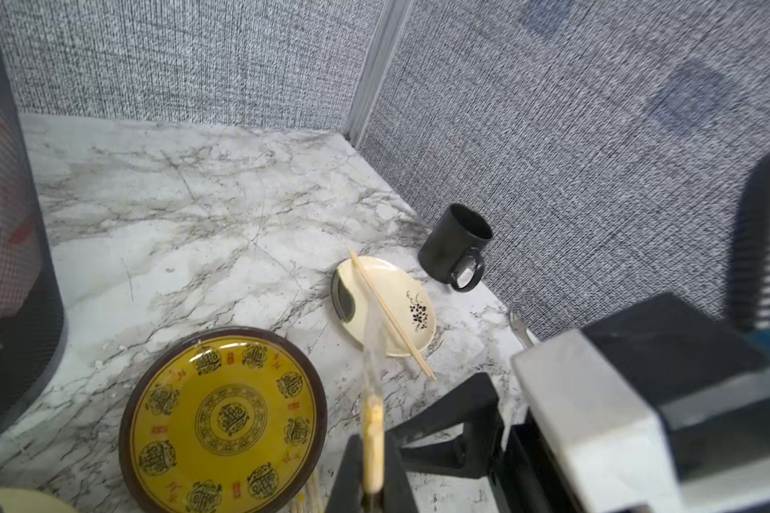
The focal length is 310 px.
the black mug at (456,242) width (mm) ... 87
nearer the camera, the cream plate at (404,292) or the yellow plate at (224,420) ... yellow plate
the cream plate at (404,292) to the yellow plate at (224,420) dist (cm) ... 26
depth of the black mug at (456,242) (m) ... 0.45
